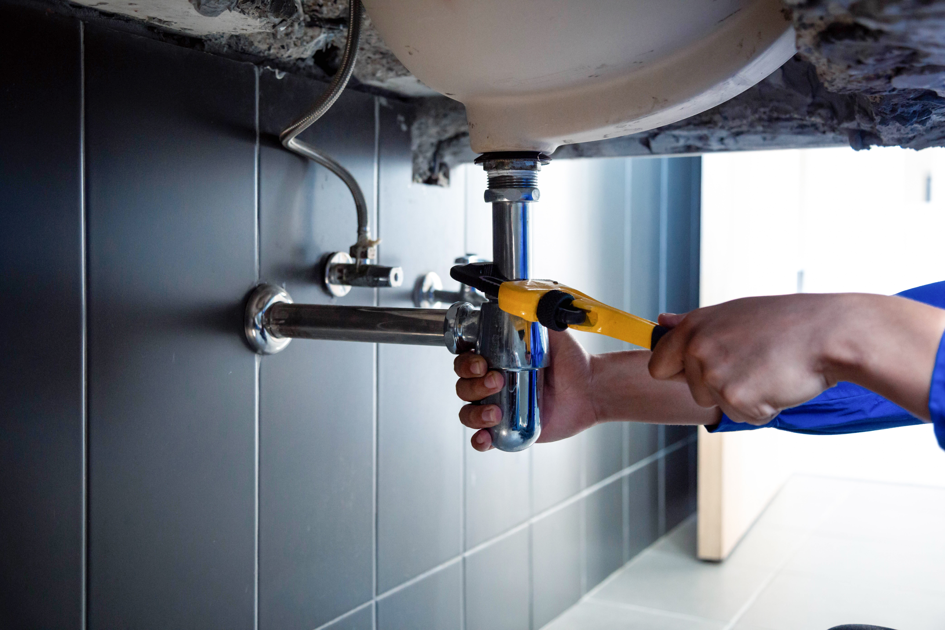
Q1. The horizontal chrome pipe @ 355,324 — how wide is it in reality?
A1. 1.0 inches

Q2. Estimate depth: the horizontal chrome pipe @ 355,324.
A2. 34.3 inches

